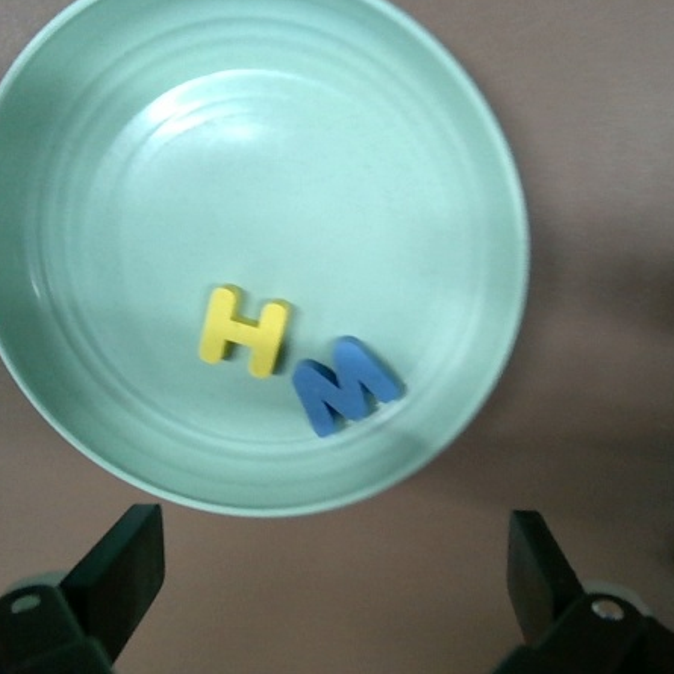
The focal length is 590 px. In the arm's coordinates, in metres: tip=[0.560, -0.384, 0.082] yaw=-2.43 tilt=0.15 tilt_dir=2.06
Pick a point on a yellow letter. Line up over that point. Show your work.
Yellow letter: pixel (226, 326)
Where the gripper would land: (355, 426)
Error right in the picture ≈ -0.049 m
Error up in the picture ≈ 0.043 m
Picture right, in the arm's axes = (cos(yaw), sin(yaw)) = (cos(-2.43), sin(-2.43)) = (-0.757, -0.653)
Picture up, in the arm's axes = (-sin(yaw), cos(yaw)) = (0.653, -0.757)
Move = error right × picture right + error up × picture up = -0.049 × (-0.757, -0.653) + 0.043 × (0.653, -0.757) = (0.065, -0.001) m
Goal = tip + move = (0.560, -0.384) + (0.065, -0.001) = (0.625, -0.385) m
Distance to move = √(0.065² + (-0.001)²) = 0.065 m
Lined up before moving (within 0.02 m)? 0.065 ≥ 0.02, so no
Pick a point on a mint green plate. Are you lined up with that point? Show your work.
Mint green plate: pixel (243, 121)
Where the gripper would land: (355, 426)
Error right in the picture ≈ -0.039 m
Error up in the picture ≈ 0.119 m
Picture right, in the arm's axes = (cos(yaw), sin(yaw)) = (cos(-2.43), sin(-2.43)) = (-0.757, -0.653)
Picture up, in the arm's axes = (-sin(yaw), cos(yaw)) = (0.653, -0.757)
Move = error right × picture right + error up × picture up = -0.039 × (-0.757, -0.653) + 0.119 × (0.653, -0.757) = (0.107, -0.065) m
Goal = tip + move = (0.560, -0.384) + (0.107, -0.065) = (0.667, -0.449) m
Distance to move = √(0.107² + (-0.065)²) = 0.125 m
Lined up (within 0.02 m)? 0.125 ≥ 0.02, so no
